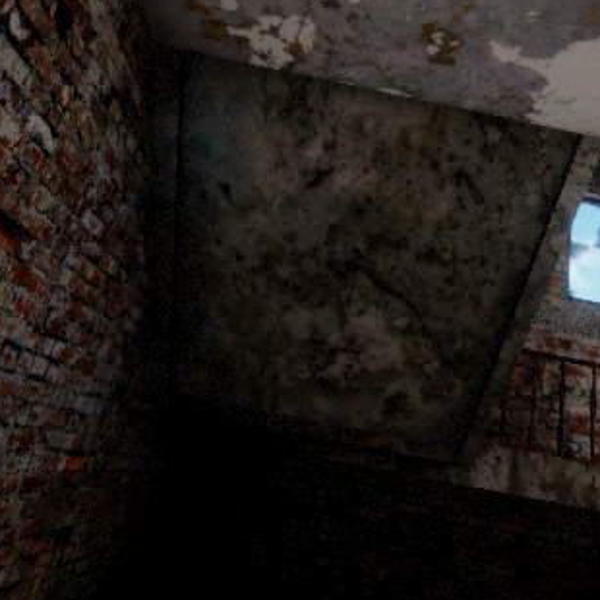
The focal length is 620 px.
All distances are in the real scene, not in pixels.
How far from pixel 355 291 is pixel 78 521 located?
201cm

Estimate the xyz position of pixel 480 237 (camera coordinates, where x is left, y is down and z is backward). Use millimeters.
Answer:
(-1087, -381, -3584)

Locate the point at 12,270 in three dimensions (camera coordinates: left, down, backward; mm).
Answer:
(1032, -141, -2475)

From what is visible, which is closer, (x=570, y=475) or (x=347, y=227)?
(x=347, y=227)

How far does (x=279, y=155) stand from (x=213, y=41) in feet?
2.48

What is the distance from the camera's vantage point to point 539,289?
3.65 m

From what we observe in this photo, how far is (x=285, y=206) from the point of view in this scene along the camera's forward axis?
12.2 ft

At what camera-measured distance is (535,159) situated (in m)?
3.20

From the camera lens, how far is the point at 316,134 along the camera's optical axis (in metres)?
3.36

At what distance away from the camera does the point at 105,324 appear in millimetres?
3567

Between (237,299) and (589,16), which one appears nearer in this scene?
(589,16)

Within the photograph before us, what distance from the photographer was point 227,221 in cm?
386

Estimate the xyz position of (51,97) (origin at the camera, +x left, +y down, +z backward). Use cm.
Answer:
(91, -77, -235)

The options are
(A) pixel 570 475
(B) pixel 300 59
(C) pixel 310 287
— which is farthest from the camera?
(A) pixel 570 475

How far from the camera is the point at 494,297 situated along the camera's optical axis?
3.84 meters

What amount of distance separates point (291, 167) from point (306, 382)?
1.71 m

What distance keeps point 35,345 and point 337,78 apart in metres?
1.81

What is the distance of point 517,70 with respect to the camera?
8.55 ft

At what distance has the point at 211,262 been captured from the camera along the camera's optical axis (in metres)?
4.08

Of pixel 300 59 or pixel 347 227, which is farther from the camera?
pixel 347 227

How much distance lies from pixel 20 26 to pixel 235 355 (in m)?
2.86

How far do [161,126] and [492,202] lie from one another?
6.26 ft

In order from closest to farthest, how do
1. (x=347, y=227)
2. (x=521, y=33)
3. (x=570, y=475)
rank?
(x=521, y=33), (x=347, y=227), (x=570, y=475)
